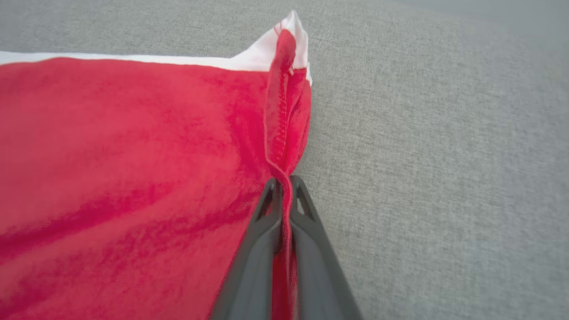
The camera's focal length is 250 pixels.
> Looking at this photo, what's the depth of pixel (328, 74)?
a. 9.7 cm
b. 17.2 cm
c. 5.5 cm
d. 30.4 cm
b
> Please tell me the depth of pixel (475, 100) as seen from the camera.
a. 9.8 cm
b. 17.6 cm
b
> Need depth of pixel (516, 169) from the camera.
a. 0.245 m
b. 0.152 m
b
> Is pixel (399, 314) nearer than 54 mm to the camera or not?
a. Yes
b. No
b
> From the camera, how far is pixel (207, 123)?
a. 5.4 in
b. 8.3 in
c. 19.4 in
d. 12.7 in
a
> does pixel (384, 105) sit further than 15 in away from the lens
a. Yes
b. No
b
